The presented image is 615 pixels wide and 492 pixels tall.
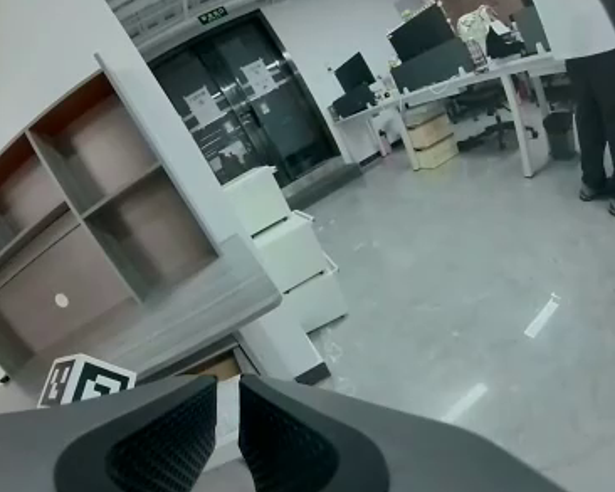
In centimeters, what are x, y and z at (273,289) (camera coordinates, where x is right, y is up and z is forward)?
(-4.7, -6.1, 35.3)

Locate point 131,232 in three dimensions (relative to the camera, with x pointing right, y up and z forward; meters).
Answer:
(-0.489, 0.042, 0.601)

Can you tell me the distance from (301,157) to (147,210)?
323.0 cm

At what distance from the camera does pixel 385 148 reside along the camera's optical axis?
3.80m

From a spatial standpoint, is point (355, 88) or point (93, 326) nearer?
point (93, 326)

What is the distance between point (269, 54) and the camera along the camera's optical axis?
3.10 m

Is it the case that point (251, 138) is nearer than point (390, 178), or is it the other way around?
point (390, 178)

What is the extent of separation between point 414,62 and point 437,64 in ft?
0.78

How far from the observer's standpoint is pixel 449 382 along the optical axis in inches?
31.26

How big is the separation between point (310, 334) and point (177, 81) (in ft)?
11.50

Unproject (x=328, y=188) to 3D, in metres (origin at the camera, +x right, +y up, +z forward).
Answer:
(0.290, 0.751, 3.419)

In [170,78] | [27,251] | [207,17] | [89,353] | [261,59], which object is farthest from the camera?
[261,59]

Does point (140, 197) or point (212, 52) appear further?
point (212, 52)

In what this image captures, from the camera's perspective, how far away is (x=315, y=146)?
3.63 metres

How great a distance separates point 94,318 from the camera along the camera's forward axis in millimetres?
594

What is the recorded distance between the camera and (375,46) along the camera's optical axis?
11.404 feet

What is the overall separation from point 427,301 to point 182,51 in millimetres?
3907

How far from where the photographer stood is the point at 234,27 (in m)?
2.84

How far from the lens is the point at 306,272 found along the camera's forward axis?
3.859ft

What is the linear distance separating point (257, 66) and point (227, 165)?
4.864 ft

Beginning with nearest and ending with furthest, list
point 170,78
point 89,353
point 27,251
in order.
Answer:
point 89,353 < point 27,251 < point 170,78

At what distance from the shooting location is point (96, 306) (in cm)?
59.6

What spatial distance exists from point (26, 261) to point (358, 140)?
13.014 feet
